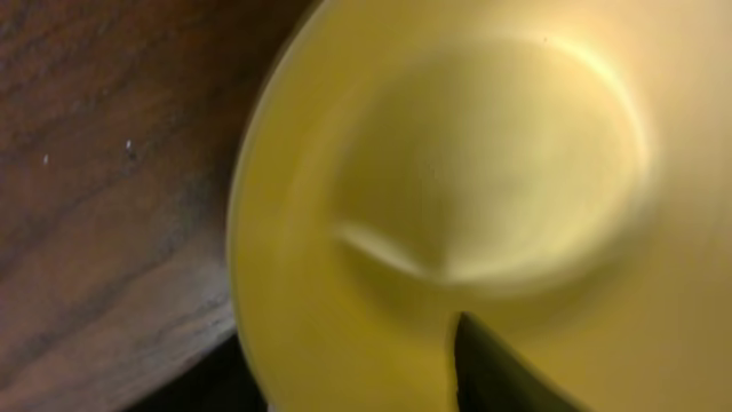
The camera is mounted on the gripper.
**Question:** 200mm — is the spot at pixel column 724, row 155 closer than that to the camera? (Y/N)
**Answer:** Y

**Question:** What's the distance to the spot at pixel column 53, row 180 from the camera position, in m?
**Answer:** Approximately 0.101m

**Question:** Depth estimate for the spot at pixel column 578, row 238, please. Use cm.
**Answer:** Approximately 10.1cm

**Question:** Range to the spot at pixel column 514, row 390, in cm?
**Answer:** Approximately 5.9cm

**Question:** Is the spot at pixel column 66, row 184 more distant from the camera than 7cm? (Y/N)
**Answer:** Y

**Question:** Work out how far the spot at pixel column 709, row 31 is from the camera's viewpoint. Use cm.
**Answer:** Approximately 9.0cm

